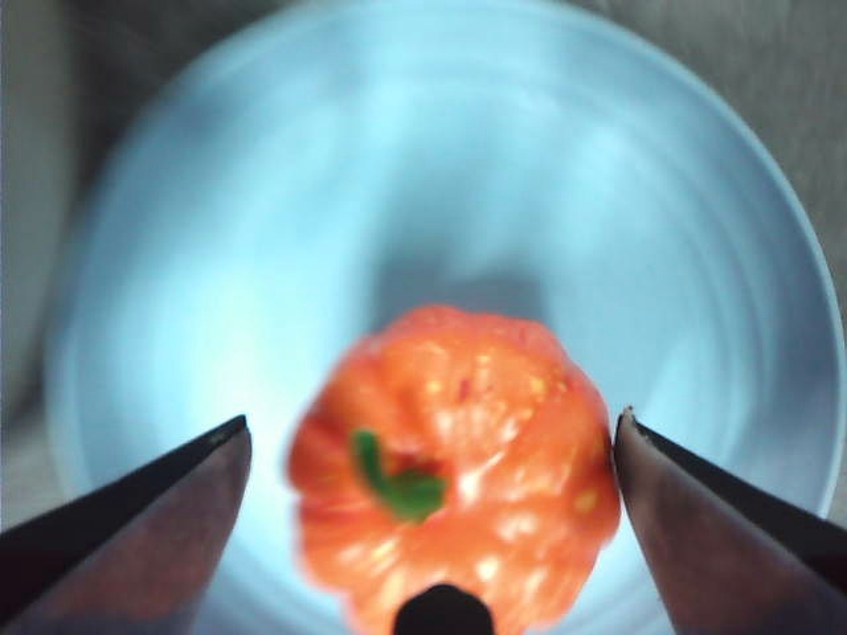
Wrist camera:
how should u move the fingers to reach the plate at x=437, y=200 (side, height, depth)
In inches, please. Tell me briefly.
That's 0.0in right, 1.6in up and 2.3in forward.
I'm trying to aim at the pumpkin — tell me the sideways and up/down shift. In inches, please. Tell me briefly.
Needs 0.2in right and 0.1in down to point at the pumpkin.
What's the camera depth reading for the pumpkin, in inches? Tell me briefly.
Depth: 4.9in.
